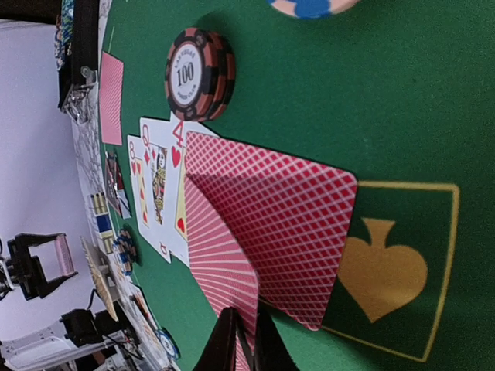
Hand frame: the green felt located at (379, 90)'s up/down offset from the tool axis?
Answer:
Jog 3 inches up.
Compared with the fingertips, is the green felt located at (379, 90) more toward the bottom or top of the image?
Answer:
The green felt located at (379, 90) is closer to the top edge than the fingertips.
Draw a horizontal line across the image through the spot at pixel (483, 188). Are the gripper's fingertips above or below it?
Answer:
In the image, the gripper's fingertips are below the spot at pixel (483, 188).
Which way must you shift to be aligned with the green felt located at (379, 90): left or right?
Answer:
Going by the photo, right.
